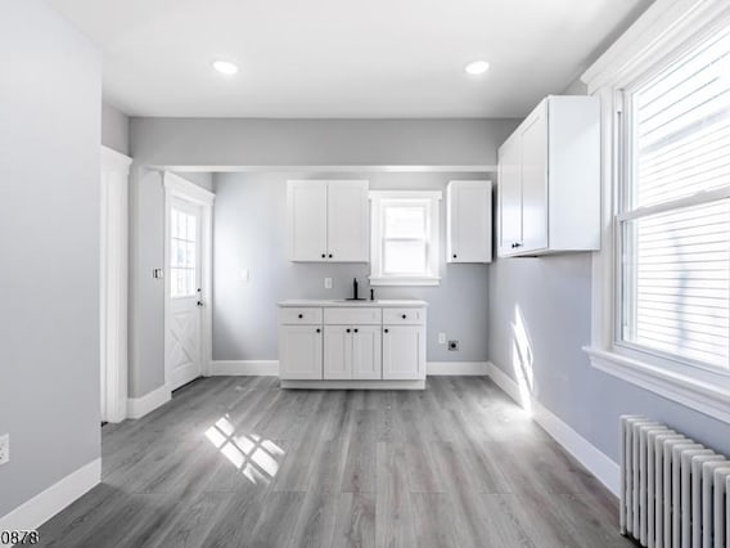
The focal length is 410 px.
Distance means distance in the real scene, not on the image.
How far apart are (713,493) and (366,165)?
2904 mm

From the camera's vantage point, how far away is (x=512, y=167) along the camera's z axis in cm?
286

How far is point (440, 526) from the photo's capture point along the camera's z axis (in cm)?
190

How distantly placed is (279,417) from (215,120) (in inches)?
99.3

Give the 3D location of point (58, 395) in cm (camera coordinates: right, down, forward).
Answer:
(-152, 60, 209)

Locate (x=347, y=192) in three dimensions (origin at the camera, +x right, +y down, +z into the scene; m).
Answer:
(-0.19, -0.90, 4.51)

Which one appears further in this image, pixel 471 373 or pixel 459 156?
pixel 471 373

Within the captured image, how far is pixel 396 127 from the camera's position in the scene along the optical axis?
133 inches

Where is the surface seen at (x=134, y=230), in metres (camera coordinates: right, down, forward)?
(-1.89, -0.35, 3.44)

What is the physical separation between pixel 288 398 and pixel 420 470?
183 centimetres

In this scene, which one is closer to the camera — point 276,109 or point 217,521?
point 217,521

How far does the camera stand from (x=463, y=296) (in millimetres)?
4744

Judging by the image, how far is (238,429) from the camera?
3.17 meters

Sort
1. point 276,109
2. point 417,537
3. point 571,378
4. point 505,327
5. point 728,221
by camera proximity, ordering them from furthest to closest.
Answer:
point 505,327
point 276,109
point 571,378
point 417,537
point 728,221

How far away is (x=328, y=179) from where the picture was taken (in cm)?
468

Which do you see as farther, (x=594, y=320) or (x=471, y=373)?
(x=471, y=373)

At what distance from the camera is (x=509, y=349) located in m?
3.95

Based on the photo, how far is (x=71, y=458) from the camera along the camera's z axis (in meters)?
2.17

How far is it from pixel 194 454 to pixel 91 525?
0.76m

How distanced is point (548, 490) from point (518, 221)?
1.61 metres

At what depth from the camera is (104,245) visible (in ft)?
10.7

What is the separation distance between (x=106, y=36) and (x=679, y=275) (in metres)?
3.15

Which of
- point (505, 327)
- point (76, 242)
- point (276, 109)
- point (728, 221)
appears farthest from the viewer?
point (505, 327)
